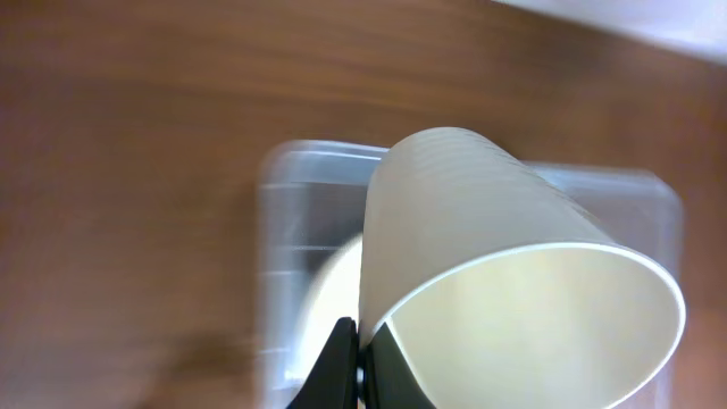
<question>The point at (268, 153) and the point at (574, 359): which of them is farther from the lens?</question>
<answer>the point at (268, 153)</answer>
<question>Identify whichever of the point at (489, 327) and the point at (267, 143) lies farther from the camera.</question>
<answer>the point at (267, 143)</answer>
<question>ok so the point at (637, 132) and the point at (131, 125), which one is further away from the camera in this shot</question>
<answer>the point at (637, 132)</answer>
